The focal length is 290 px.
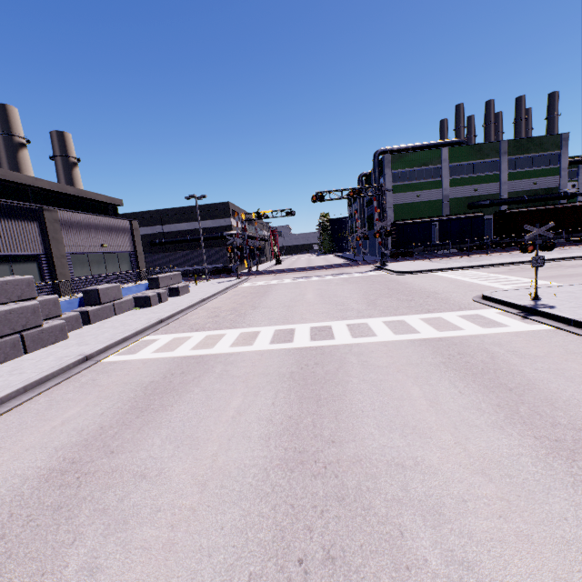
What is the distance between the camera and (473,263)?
2641cm

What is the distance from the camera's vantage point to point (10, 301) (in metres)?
11.2

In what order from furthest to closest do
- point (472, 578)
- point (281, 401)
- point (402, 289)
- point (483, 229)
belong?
point (483, 229) > point (402, 289) > point (281, 401) > point (472, 578)

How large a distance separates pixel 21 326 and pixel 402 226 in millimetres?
38307

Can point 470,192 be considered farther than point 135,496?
Yes

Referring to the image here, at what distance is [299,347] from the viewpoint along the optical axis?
9.28 m

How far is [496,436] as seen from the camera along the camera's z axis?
446cm

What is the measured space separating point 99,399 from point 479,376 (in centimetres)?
879

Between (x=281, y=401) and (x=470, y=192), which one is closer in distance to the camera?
(x=281, y=401)

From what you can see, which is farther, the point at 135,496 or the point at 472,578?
the point at 135,496

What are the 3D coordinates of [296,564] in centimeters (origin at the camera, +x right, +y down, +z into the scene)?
(6, 275, 292)

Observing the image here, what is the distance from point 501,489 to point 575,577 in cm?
96

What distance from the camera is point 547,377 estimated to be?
6.00 m

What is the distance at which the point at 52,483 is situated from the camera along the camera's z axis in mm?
4379

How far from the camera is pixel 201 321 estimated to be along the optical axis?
14.6 metres

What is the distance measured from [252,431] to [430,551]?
3073 millimetres

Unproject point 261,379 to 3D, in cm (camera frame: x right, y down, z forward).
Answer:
(-74, 221, 724)

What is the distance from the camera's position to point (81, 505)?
12.9 ft

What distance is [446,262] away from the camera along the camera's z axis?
32.5 meters

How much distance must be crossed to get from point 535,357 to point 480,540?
18.6 feet

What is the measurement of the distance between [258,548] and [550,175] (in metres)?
56.3

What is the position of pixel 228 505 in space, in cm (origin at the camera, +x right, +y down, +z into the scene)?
(-79, 272, 369)

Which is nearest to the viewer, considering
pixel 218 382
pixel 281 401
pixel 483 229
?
pixel 281 401
